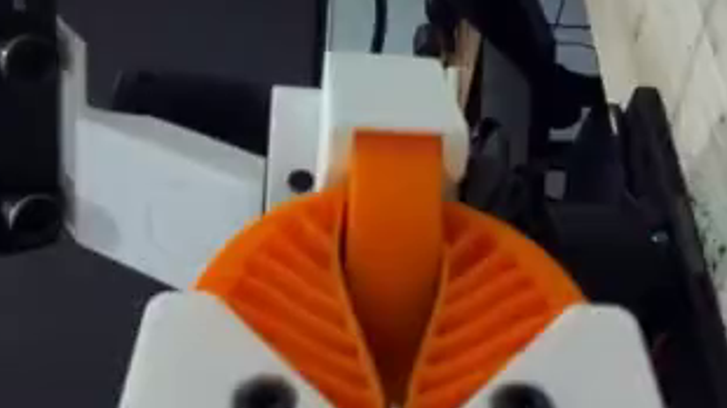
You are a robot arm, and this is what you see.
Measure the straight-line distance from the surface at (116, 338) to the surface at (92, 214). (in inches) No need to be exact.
Around 87in, point to point.
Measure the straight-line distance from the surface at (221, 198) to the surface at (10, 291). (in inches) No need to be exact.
Around 95in, point to point.
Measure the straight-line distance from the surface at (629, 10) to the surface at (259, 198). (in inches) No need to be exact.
Around 13in, point to point.
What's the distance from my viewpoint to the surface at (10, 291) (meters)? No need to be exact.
Depth: 2.49m.
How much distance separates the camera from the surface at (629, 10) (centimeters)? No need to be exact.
About 52cm.
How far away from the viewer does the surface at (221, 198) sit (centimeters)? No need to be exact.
Looks like 29cm.
